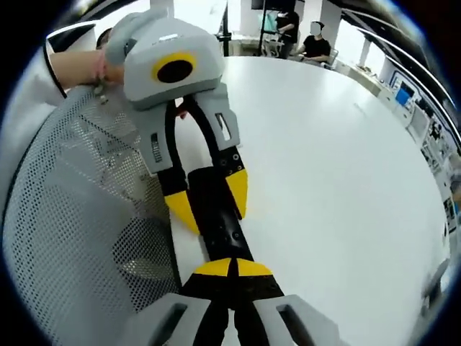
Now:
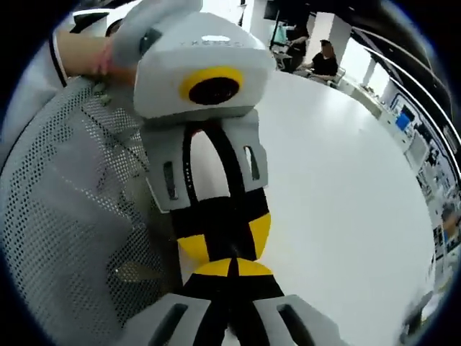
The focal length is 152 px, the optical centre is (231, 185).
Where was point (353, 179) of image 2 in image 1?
[347, 148]
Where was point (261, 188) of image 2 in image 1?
[233, 147]
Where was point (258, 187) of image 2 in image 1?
[230, 145]
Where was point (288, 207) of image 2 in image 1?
[275, 172]
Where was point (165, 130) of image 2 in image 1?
[148, 104]
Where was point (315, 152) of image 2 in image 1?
[304, 124]
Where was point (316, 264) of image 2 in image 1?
[310, 229]
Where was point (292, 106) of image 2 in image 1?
[281, 87]
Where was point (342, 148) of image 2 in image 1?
[335, 120]
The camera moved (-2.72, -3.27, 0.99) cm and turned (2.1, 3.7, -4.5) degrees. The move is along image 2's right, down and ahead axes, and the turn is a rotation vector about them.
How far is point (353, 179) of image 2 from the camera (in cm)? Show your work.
Match in image 1: (347, 148)
Lens distortion: too large to triangulate
Depth ≈ 22.7 cm
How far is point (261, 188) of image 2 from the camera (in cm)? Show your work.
Match in image 1: (233, 147)
Lens distortion: small
Without the rotation = (233, 147) rotated by (-2.1, -3.7, 4.5) degrees = (226, 153)
Disparity in x = 226 - 261 = -35 px
Pixels from centre = 226 - 231 = -5 px
Depth = (focal length · move right - pixels from centre · move ahead) / disparity = (152 · (-2.72) - (-5) · 0.99) / (-35) = (-413.44 - (-4.95)) / (-35) = -408.49 / (-35) = 11.7 cm
